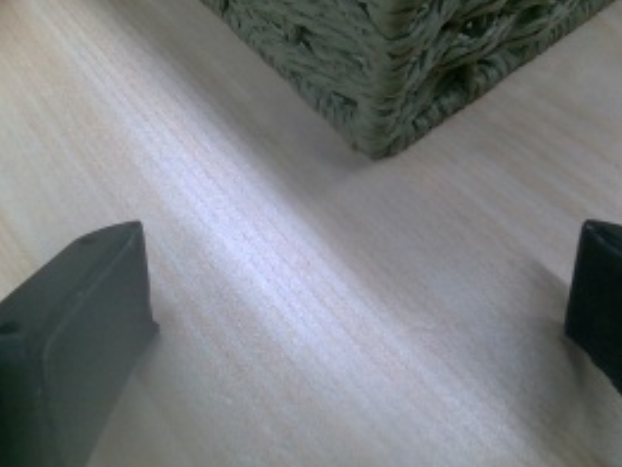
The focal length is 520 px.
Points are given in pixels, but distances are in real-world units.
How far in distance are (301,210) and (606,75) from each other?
85mm

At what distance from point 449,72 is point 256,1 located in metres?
0.047

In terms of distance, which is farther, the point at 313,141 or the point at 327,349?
the point at 313,141

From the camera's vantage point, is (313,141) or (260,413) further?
(313,141)

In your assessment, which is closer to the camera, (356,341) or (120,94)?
(356,341)

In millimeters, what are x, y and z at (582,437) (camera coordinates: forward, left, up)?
(92, -48, -36)

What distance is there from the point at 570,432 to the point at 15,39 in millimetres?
160

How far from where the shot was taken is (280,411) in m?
0.095

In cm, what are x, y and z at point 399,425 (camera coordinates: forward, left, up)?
(9.3, -1.6, -3.4)

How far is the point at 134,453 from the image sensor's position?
0.092 metres

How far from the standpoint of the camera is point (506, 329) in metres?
0.100

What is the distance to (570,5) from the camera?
12.4cm

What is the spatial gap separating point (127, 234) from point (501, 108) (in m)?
0.092

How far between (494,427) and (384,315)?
1.09 inches

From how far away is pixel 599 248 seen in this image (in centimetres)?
8.2

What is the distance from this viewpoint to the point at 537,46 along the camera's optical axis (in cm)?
12.7

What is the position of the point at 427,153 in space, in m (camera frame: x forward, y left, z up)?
(0.119, -0.027, 0.018)

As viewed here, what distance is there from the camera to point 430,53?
0.323ft

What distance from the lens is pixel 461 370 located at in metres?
0.097

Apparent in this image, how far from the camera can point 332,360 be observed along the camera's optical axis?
0.323 feet
